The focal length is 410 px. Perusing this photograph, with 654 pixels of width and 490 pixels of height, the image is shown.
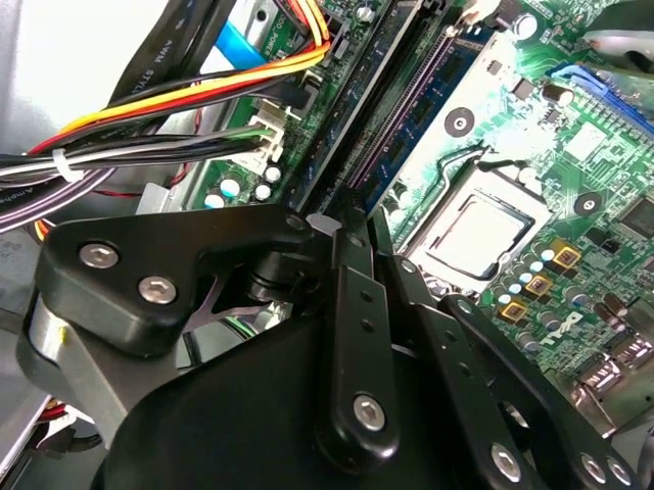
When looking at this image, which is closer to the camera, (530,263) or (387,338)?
(387,338)

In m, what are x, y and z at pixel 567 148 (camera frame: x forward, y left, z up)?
(0.167, -0.101, 0.039)

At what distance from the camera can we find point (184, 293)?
75 mm

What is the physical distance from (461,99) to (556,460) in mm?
124

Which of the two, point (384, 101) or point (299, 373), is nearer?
point (299, 373)

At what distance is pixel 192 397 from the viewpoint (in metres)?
0.062

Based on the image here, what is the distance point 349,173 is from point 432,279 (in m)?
0.068

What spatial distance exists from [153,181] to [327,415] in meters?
0.151

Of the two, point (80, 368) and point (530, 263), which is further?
point (530, 263)

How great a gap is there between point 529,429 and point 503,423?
2.7 centimetres

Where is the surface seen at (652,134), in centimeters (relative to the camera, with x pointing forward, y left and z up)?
(15.9, -13.0, 4.3)

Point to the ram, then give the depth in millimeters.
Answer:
[404, 112], 153 millimeters

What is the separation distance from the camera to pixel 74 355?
0.235ft

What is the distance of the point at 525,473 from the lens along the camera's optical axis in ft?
0.219

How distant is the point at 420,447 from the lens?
0.072m

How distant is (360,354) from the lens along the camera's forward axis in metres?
0.076

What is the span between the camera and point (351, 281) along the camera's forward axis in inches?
3.88

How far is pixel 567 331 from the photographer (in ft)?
0.725
